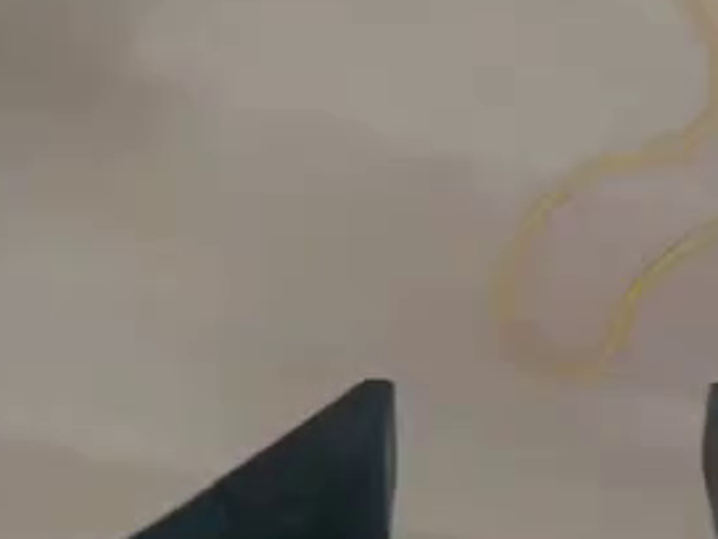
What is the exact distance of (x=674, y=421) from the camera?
0.214 meters

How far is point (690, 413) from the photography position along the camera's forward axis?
214mm

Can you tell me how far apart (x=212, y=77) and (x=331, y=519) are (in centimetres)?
16.6

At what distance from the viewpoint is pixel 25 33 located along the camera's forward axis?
219 mm

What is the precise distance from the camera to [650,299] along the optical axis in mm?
213

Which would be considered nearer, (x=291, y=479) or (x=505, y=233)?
(x=291, y=479)

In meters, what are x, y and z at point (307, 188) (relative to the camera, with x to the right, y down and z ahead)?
(-0.012, -0.020, 0.217)

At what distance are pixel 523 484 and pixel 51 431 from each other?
0.390ft

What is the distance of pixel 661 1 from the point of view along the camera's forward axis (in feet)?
0.690

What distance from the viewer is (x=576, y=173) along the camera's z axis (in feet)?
0.699

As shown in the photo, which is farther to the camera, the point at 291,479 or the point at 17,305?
the point at 17,305

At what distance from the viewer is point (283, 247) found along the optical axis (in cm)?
21.8

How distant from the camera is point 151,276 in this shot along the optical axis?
0.721ft

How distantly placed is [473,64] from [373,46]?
0.99 inches

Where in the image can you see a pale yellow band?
(658, 143)

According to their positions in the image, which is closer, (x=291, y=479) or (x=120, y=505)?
(x=291, y=479)

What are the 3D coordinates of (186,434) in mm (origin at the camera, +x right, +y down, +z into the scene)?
(-42, 41, 221)
